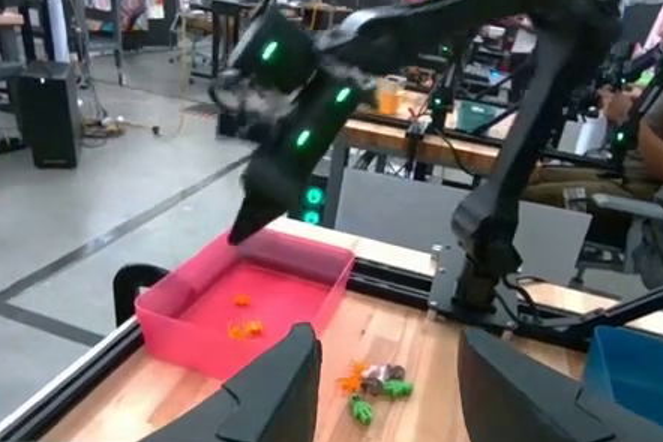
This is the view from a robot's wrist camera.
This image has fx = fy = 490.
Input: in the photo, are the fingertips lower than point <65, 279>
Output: yes
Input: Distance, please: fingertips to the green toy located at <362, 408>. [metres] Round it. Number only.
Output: 0.42
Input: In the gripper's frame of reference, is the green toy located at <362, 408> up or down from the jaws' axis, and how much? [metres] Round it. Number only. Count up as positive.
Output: -0.26
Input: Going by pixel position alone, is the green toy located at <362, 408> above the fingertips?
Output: no
